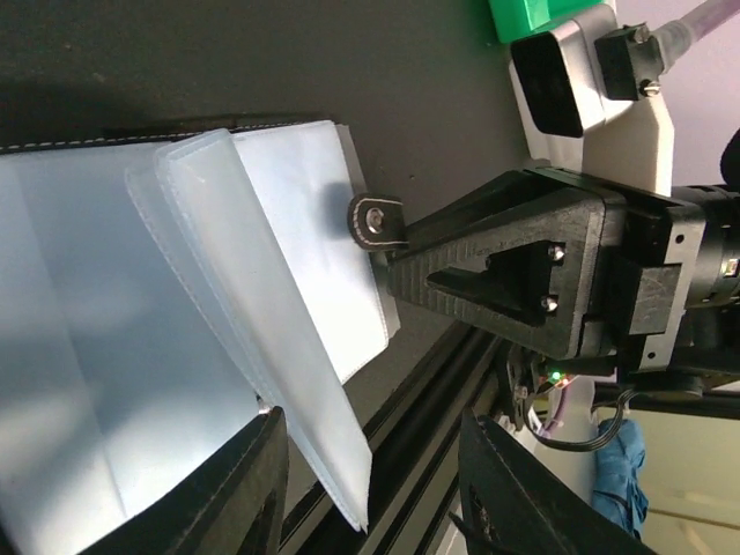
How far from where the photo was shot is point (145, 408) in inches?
4.21

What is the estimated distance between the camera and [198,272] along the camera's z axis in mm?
106

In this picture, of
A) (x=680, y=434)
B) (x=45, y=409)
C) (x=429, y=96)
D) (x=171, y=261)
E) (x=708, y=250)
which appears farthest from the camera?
(x=680, y=434)

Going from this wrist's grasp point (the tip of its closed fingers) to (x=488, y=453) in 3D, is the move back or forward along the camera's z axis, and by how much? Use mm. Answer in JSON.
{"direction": "back", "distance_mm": 22}

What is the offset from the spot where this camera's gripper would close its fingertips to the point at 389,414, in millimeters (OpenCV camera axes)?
(9, 36, 141)

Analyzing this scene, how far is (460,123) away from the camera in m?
0.304

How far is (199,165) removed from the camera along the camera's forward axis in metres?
0.102

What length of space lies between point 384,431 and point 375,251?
10.7 cm

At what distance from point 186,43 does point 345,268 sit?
3.55 inches

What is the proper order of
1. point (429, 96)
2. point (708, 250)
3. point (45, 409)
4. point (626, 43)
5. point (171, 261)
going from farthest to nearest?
point (429, 96) > point (708, 250) > point (626, 43) > point (171, 261) > point (45, 409)

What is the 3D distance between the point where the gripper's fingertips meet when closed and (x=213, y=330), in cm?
5.5

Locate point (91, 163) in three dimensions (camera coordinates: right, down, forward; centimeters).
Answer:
(-6.1, -2.6, 9.9)

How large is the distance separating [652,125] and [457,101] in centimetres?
15.6

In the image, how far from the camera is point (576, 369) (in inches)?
15.19

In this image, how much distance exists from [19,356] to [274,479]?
0.055 meters

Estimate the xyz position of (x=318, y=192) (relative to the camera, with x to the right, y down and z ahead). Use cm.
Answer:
(-1.9, -3.2, 16.4)

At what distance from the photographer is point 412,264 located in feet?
0.582

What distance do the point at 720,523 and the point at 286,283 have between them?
3622 millimetres

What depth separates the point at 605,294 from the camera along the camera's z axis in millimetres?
169

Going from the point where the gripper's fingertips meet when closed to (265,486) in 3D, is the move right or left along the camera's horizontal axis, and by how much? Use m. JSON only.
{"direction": "left", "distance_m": 0.019}

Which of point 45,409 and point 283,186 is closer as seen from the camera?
point 45,409

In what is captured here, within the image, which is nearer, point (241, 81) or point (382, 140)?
point (241, 81)

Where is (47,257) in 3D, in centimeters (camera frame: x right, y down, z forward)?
(-6.6, -0.5, 9.1)

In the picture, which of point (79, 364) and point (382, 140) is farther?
point (382, 140)

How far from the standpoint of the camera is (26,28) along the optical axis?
0.324 ft

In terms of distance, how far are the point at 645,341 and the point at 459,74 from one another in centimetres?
22.0

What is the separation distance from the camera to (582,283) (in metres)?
0.163
